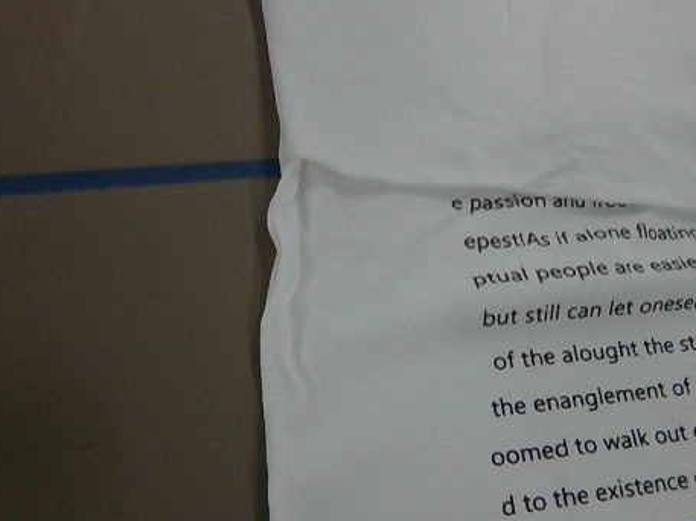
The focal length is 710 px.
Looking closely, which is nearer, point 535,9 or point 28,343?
point 28,343

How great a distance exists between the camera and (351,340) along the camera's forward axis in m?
0.328

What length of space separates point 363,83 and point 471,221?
93 millimetres

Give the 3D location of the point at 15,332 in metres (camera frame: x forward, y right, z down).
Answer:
(0.298, -0.140, 0.031)

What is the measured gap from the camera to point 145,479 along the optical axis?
0.292 metres

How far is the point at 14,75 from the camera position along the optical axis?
33.3 cm

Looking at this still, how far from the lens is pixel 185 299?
0.319m

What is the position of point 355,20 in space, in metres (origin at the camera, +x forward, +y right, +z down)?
(0.387, 0.004, -0.130)

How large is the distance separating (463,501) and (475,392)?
0.164ft

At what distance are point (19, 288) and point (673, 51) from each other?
388 millimetres

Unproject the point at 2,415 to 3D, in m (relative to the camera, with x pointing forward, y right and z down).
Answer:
(0.287, -0.141, 0.063)

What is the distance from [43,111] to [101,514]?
18.3cm

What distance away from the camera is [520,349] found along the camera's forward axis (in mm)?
346

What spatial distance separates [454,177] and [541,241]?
0.185ft

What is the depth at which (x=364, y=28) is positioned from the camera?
38.6cm

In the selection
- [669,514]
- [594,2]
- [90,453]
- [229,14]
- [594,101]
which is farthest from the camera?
[594,2]

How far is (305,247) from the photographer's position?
1.108 feet

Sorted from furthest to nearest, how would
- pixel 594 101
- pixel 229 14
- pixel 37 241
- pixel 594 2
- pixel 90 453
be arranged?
pixel 594 2, pixel 594 101, pixel 229 14, pixel 37 241, pixel 90 453

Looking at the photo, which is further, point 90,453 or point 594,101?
point 594,101

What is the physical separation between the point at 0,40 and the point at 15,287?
123 millimetres

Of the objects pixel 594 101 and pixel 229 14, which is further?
pixel 594 101

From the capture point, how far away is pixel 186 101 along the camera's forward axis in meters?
0.350

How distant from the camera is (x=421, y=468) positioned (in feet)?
1.038
